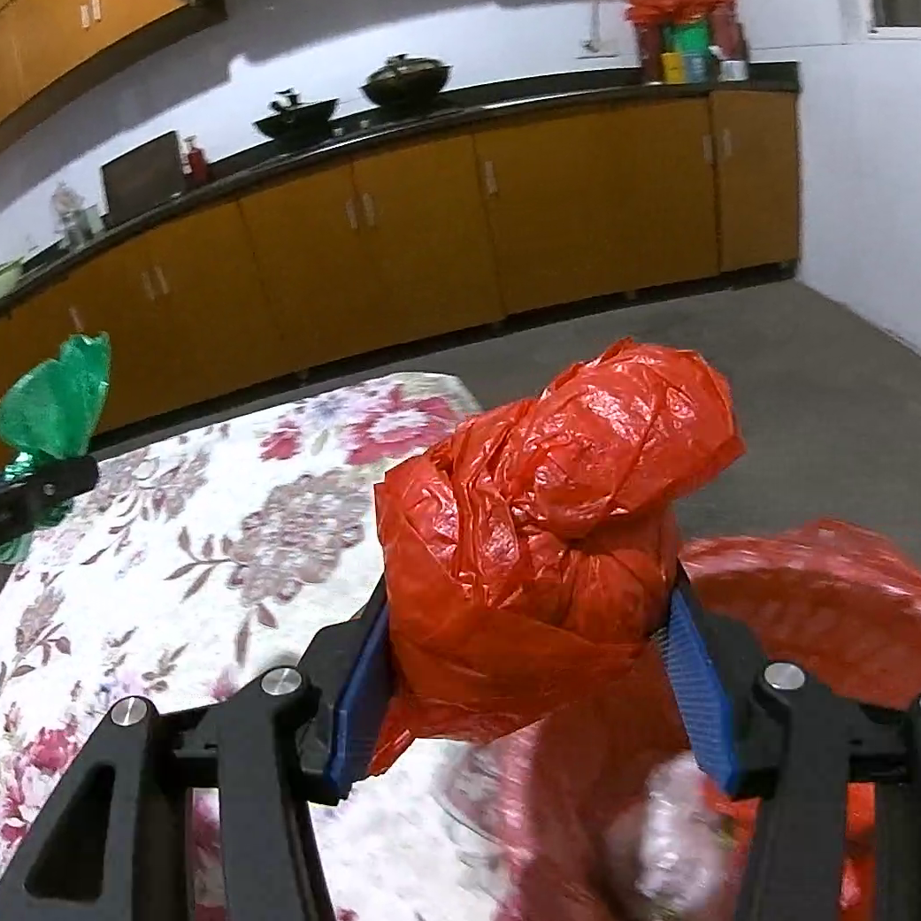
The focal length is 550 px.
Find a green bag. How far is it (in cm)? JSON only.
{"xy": [71, 406], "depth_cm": 16.8}
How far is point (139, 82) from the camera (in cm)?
143.3
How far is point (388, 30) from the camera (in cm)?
160.5
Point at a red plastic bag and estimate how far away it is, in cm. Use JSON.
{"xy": [527, 538], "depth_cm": 9.3}
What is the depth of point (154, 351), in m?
1.55
